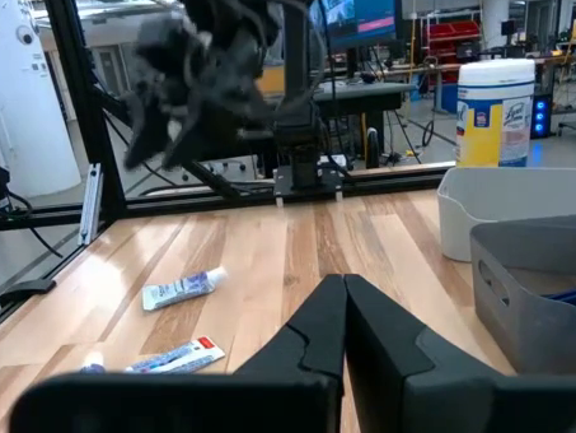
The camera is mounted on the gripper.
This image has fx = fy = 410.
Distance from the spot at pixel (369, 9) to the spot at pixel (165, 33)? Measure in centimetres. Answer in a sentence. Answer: The distance separating the spot at pixel (165, 33) and the spot at pixel (369, 9) is roughly 81.3 cm.
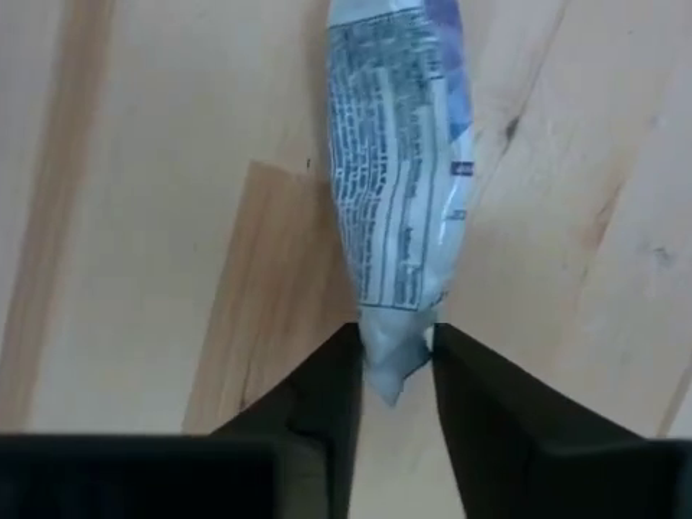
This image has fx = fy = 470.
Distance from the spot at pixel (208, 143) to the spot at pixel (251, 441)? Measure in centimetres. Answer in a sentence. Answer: The distance separating the spot at pixel (251, 441) and the spot at pixel (208, 143) is roughly 7.9 cm.
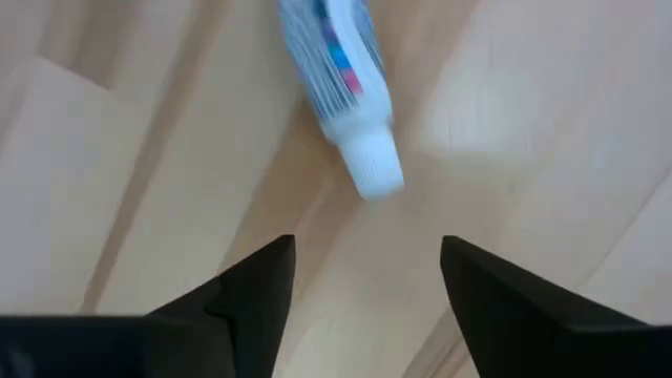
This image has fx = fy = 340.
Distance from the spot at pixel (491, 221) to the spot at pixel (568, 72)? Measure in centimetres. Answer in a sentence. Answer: The distance separating the spot at pixel (568, 72) and the spot at pixel (491, 221) is roughly 5.6 cm.
